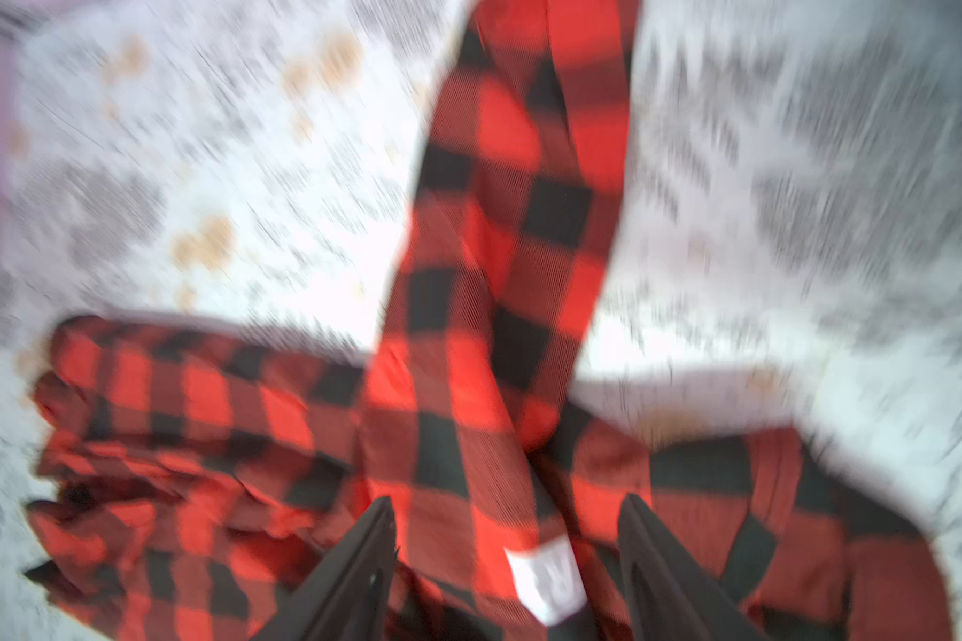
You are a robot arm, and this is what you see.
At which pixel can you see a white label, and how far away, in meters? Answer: <547, 577>, 0.163 m
